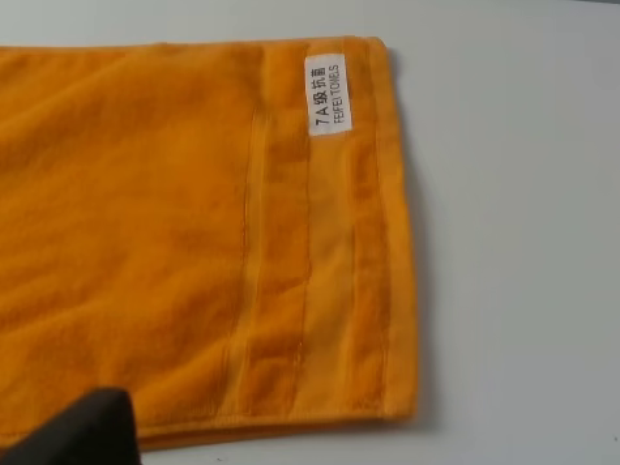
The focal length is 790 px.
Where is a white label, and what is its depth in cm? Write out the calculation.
Location: (326, 73)
Opposite edges: (307, 96), (348, 92)
Apparent size = √((348 − 307)² + (96 − 92)²) = 41 px
Physical size ≈ 2.6 cm
Distance from the camera = focal length × physical size ÷ apparent size = 790 × 2.6 ÷ 41 = 50.1 cm
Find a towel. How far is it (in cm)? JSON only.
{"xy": [206, 250], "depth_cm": 44.0}
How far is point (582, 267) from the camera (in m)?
0.444
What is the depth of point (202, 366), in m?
0.395
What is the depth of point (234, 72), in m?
0.532
